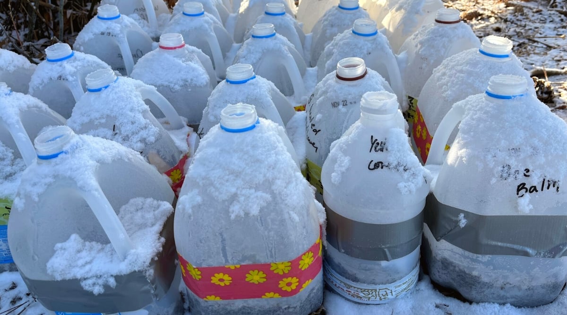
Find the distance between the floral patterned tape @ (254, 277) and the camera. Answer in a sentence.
The camera is 27.1 inches from the floral patterned tape @ (254, 277).
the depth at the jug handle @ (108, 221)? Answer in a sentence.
It's 25.8 inches away.
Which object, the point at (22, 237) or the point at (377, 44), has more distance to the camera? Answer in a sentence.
That would be the point at (377, 44).
